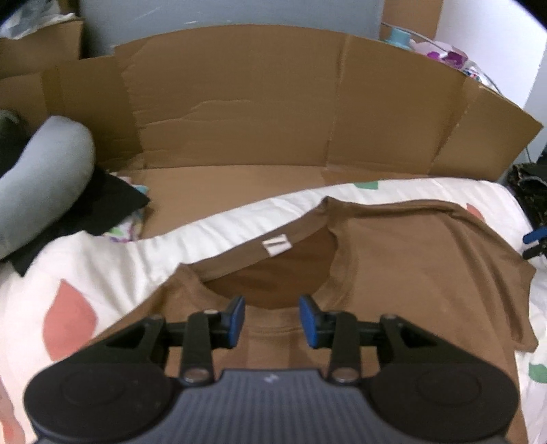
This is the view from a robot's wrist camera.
Query: I'm checking: the spot at 57,281 further than 5 inches from the camera? True or false?
Result: true
Query: how far away is the spot at 305,257 from the camera in this shot
I need it in inches. Roughly is fine.
Result: 10 inches
Query: How far is the spot at 246,305 from where the picture was taken, in inches? Roughly is fine.
Result: 9 inches
Query: Estimate depth: the spot at 459,287. I need it in inches. Roughly is fine.
Result: 10 inches
Query: Camera distance of the spot at 348,82, in inches? Roughly is fine.
Result: 11 inches
Query: Tell me the distance from the viewpoint to the spot at 357,274. I need it in inches. Roughly is fine.
Result: 10 inches
Query: Find out if the spot at 120,410 is farther than 3 inches from the camera
True or false?
Result: false
